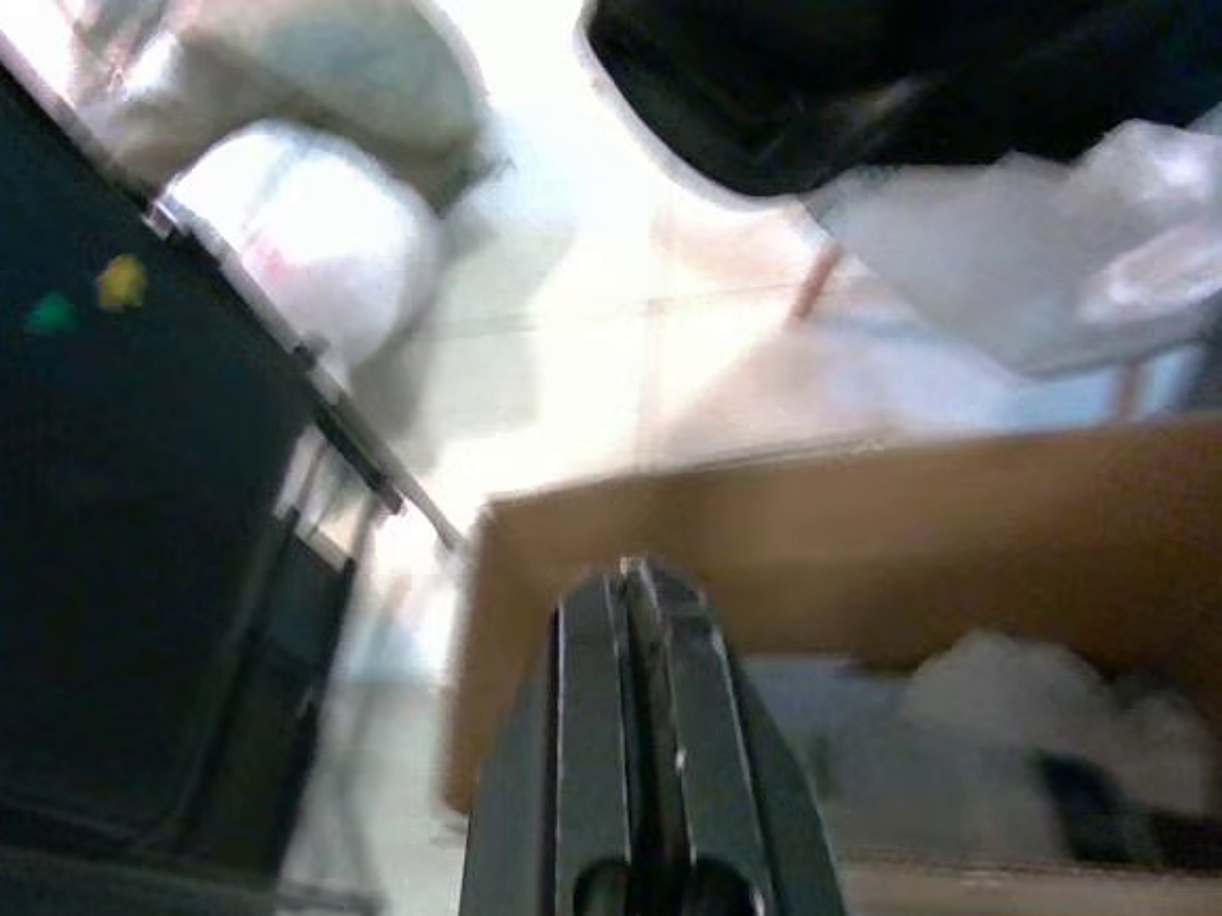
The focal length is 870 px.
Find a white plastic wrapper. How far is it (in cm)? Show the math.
Position in the image: (332, 237)
Opposite edges: (229, 137), (410, 321)
Size in pixels = sqrt((410 - 229)^2 + (321 - 137)^2) = 258 px
True size: about 31.7 cm
Distance from the camera = focal length * true size / size in pixels = 870 * 31.7 / 258 = 106.9 cm
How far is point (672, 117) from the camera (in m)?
0.561
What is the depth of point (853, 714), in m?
0.625
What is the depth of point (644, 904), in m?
0.069
